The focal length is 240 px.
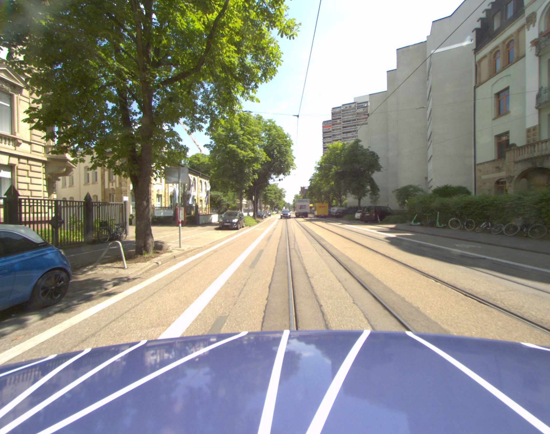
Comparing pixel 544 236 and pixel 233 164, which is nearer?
pixel 544 236

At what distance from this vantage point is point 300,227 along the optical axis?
22445mm

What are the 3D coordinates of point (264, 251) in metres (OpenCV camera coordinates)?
(-0.41, 1.40, 9.85)

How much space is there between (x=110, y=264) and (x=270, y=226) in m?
17.4

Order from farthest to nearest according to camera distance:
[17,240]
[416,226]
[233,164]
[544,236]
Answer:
[233,164], [416,226], [544,236], [17,240]

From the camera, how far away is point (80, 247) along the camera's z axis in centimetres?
1124

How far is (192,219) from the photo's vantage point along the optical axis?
25119 millimetres

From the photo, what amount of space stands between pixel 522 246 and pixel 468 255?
358cm

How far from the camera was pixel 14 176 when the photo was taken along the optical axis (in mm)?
13649

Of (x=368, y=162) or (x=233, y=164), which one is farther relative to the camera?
(x=368, y=162)

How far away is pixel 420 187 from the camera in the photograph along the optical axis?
3355 centimetres

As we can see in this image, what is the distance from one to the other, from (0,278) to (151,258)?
445 centimetres

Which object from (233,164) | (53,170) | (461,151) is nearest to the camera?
(53,170)

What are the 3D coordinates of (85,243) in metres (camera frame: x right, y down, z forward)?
(-8.41, 1.18, 11.07)

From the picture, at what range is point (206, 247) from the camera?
11.9 m

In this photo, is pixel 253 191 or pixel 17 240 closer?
pixel 17 240

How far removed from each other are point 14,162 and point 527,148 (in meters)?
29.7

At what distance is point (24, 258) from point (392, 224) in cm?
2462

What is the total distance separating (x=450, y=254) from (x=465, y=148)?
24.3 m

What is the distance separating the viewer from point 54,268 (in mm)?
4473

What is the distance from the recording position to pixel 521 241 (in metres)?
10.0

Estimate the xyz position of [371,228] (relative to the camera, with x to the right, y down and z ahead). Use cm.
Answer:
(820, 99, 1966)

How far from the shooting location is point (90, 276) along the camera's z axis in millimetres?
6760
